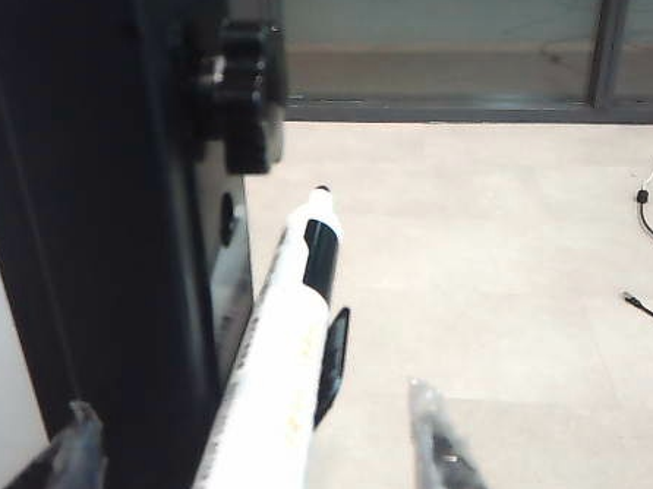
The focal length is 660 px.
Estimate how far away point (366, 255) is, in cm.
156.4
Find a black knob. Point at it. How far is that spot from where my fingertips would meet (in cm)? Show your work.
Where the fingertips would meet: at (255, 424), depth ≈ 9.6 cm
Black knob: at (242, 79), depth ≈ 9.2 cm
Ahead = object depth − fingertip depth = 9.2 − 9.6 = -0.4 cm
Right of the fingertips ≈ -0.2 cm
Down from the fingertips ≈ -4.9 cm
Total distance = √(ahead² + right² + down²) = √((-0.4)² + (-0.2)² + (-4.9)²) = 4.9 cm
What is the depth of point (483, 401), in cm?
116.2
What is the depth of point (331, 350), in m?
0.12
